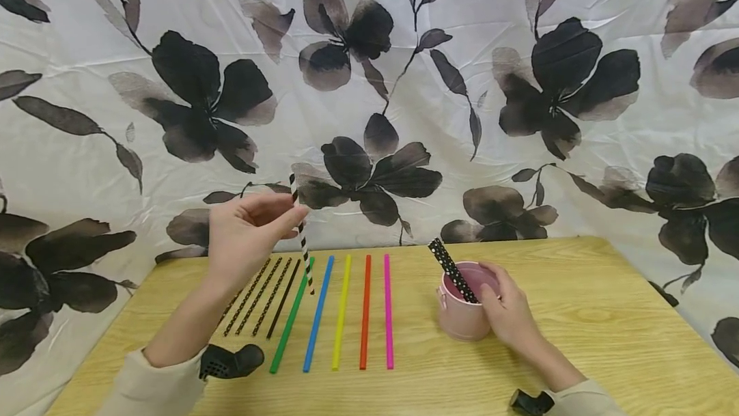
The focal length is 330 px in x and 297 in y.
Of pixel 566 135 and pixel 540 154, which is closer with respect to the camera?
pixel 566 135

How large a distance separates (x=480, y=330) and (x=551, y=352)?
0.387ft

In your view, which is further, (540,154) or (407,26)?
(540,154)

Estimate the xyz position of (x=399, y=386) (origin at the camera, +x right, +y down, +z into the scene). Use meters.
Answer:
(0.045, 0.290, 0.501)

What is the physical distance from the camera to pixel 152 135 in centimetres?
58.1

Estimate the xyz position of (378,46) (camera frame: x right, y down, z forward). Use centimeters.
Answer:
(1.3, -27.4, 49.4)

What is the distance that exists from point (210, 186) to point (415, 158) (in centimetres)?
41.0

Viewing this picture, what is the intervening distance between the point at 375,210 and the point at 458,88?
31.7 cm

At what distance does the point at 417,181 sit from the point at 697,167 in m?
0.44

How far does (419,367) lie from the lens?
20.54 inches

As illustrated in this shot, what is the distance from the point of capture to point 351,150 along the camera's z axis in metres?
0.62

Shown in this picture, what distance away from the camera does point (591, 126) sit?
53.2 cm

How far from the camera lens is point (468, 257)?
73.3cm

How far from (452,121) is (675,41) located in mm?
320

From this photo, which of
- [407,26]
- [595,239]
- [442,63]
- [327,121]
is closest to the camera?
[407,26]

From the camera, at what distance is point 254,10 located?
0.47 metres

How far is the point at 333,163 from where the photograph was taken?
635 mm

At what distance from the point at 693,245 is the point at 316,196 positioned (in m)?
0.67

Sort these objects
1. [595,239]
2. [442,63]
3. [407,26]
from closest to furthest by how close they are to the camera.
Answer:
1. [407,26]
2. [442,63]
3. [595,239]

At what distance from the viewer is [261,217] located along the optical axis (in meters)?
0.38

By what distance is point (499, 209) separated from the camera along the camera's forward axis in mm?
709

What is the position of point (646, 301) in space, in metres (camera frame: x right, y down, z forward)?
(0.506, 0.190, 0.591)

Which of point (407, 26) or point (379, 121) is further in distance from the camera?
point (379, 121)
